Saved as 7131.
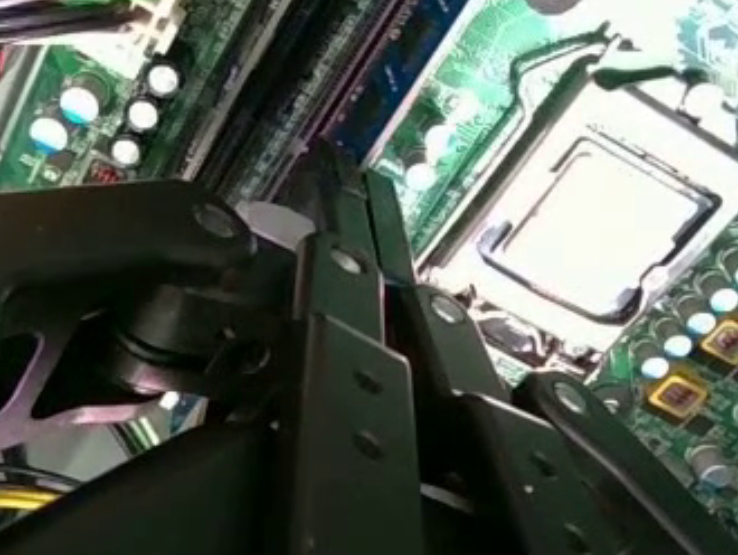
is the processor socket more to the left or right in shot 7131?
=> Right.
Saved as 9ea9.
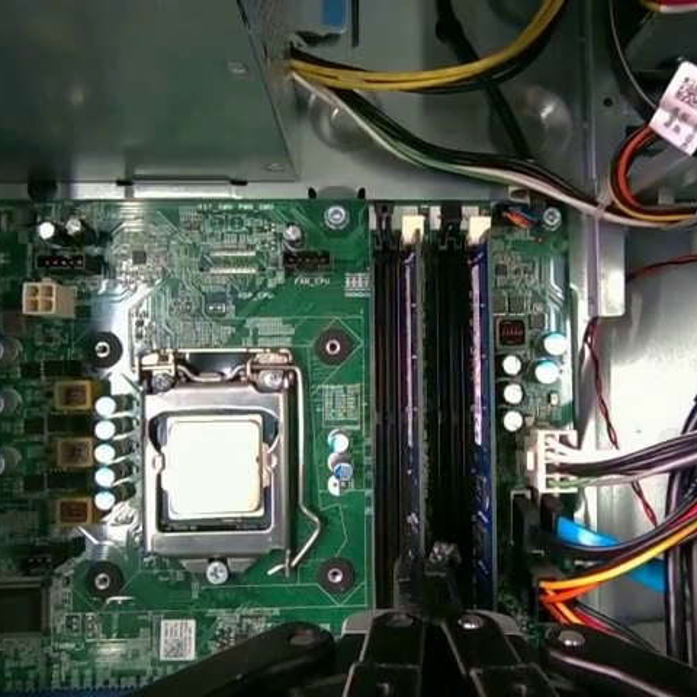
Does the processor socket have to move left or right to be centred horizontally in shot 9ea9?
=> Right.
